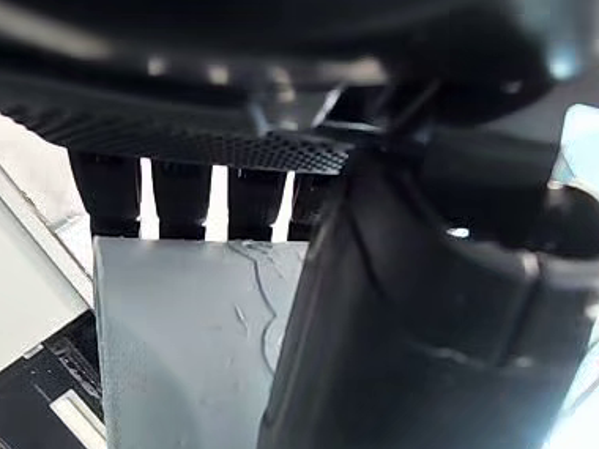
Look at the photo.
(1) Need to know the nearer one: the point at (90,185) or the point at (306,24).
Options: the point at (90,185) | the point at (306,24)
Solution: the point at (306,24)
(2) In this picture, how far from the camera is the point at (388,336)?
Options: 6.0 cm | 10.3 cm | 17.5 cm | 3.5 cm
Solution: 6.0 cm
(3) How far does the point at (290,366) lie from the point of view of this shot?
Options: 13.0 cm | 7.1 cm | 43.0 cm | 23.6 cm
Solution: 7.1 cm
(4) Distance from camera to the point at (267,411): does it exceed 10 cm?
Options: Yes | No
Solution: No
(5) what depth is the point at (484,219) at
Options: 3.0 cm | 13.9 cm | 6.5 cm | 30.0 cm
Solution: 6.5 cm
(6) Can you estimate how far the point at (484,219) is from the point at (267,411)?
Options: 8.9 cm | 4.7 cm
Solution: 4.7 cm
